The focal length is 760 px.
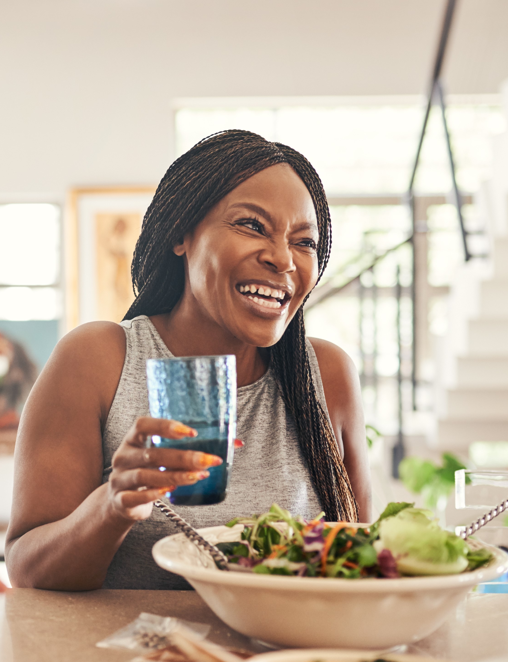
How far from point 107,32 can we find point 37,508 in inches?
212

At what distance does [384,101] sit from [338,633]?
217 inches

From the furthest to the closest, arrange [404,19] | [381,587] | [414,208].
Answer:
[404,19]
[414,208]
[381,587]

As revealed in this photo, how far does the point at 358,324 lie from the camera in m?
5.10

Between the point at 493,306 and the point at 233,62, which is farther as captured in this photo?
the point at 233,62

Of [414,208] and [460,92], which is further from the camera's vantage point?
[460,92]

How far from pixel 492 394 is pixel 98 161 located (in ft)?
11.2

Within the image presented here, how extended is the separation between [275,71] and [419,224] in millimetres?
1580

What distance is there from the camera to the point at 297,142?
5.95m

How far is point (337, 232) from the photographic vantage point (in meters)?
5.93

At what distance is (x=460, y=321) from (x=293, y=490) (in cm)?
259

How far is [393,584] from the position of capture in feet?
2.13

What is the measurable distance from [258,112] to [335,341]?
1.87 meters

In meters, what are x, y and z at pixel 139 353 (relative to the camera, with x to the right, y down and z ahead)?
(-0.19, 0.04, 1.29)

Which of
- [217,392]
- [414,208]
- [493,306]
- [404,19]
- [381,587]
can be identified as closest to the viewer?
[381,587]

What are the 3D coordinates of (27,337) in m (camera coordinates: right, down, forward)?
(-1.71, 0.05, 5.80)

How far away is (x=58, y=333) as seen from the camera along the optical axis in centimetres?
583

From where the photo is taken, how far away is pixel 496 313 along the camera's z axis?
351 cm

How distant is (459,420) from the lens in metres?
3.92

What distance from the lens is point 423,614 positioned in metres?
0.69

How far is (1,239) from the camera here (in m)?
5.91

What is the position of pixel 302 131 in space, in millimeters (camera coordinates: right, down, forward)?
(381, -1550, 5918)

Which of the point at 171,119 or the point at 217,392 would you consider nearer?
the point at 217,392
